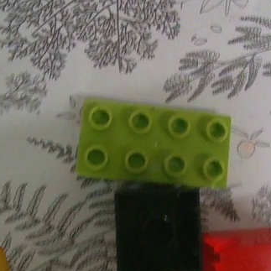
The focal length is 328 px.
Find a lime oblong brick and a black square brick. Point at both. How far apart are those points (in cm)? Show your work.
Lime oblong brick: pixel (154, 143), depth: about 13.4 cm
Black square brick: pixel (157, 229), depth: about 12.1 cm
Gap in the image plane: about 3.2 cm
Depth gap = 13.4 - 12.1 = 1.3 cm
Total distance = sqrt(gap in the image plane^2 + depth gap^2) = sqrt(3.2^2 + 1.3^2) = 3.5 cm
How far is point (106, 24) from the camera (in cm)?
14.8
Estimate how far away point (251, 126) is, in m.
0.152
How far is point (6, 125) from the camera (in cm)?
14.0
